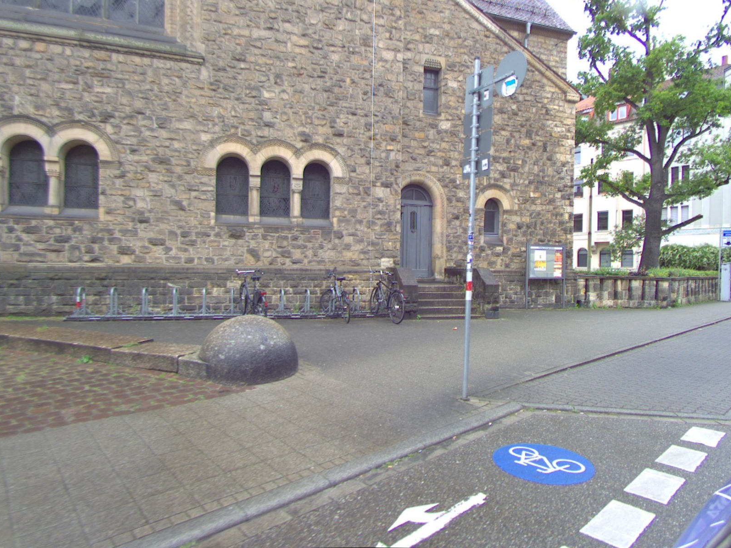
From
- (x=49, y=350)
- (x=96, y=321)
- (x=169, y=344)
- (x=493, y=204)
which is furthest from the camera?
(x=493, y=204)

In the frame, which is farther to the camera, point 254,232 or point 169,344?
point 254,232

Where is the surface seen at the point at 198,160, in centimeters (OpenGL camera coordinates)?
(-390, 255, -1053)

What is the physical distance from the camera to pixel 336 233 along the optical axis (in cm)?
1152

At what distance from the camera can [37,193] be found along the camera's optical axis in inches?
394

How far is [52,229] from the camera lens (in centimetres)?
972

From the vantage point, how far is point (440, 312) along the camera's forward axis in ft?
37.2

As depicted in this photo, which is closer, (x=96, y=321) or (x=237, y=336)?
(x=237, y=336)

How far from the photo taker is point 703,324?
11726 millimetres

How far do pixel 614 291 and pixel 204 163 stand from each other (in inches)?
530

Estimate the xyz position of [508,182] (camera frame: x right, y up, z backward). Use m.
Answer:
(4.46, 2.76, -14.13)

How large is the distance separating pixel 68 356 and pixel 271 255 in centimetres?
543

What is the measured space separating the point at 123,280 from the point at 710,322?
1495cm

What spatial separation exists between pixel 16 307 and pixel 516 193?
13363mm

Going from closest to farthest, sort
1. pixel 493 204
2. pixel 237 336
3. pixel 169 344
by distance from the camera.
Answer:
pixel 237 336, pixel 169 344, pixel 493 204

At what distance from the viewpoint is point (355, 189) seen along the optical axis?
11.7 metres

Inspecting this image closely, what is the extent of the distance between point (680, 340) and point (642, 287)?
7.10 metres

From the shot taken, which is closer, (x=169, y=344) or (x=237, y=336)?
(x=237, y=336)

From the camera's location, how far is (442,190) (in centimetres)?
1357

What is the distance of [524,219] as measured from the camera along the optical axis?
1444cm

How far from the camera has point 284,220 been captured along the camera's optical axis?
11.4 metres

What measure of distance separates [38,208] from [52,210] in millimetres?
461

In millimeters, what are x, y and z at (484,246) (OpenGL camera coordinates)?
(3677, 810, -13949)
